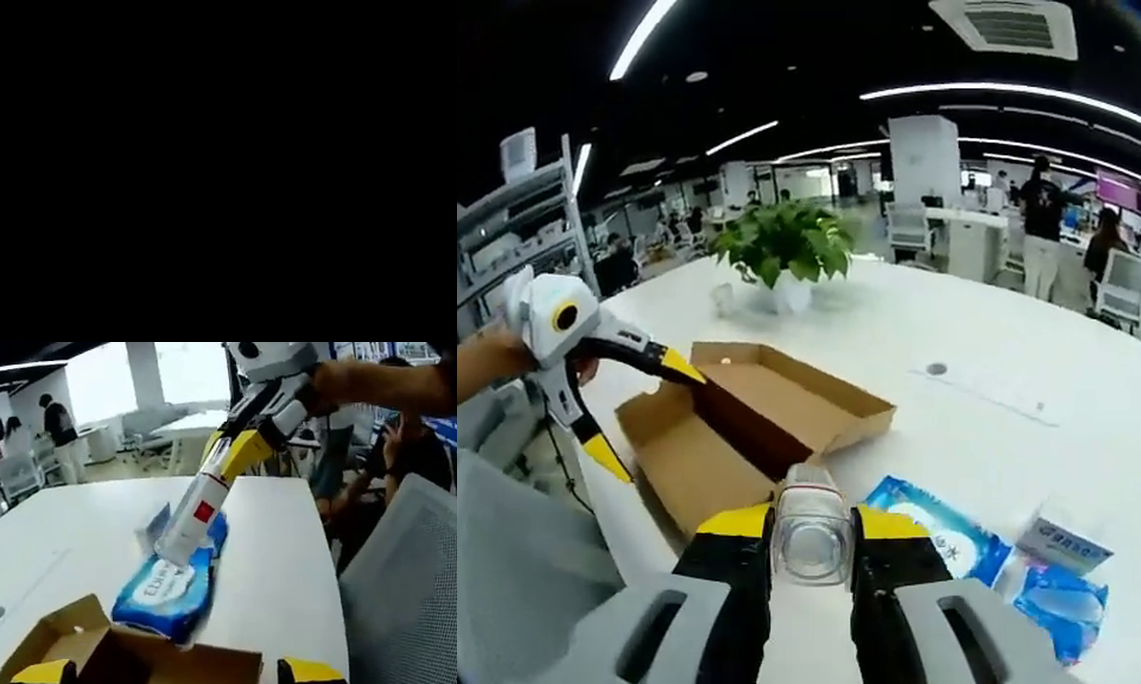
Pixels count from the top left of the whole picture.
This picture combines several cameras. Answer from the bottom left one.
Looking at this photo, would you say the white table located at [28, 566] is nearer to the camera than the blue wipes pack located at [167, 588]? no
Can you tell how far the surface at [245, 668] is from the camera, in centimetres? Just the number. 19.8
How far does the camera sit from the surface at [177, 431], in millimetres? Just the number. 2172
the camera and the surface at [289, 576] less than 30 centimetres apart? no
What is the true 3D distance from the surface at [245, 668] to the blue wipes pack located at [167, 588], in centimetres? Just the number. 17.6
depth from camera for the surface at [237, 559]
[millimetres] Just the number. 447
